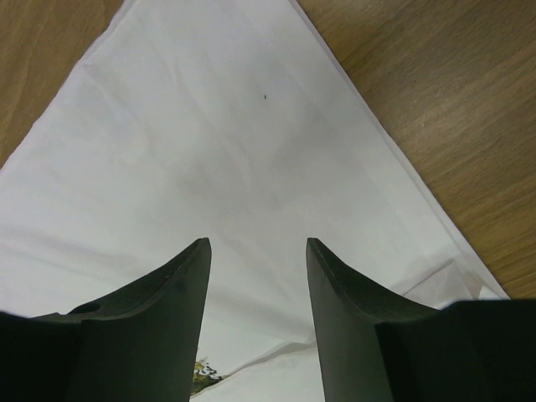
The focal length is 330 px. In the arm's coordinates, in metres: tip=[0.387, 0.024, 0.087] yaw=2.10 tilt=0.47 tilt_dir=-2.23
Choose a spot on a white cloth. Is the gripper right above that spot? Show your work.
White cloth: pixel (209, 119)
Where the gripper would land: (281, 186)
Offset right in the image ≈ -0.043 m
Offset up in the image ≈ 0.043 m
Image right, in the arm's axes = (cos(yaw), sin(yaw)) = (cos(2.10), sin(2.10)) = (-0.505, 0.863)
Image up, in the arm's axes = (-sin(yaw), cos(yaw)) = (-0.863, -0.505)
Move = offset right × image right + offset up × image up = -0.043 × (-0.505, 0.863) + 0.043 × (-0.863, -0.505) = (-0.015, -0.059) m
Target = tip + move = (0.387, 0.024) + (-0.015, -0.059) = (0.372, -0.035) m
Distance to move = √((-0.015)² + (-0.059)²) = 0.061 m
Lined up (within 0.02 m)? 0.061 ≥ 0.02, so no
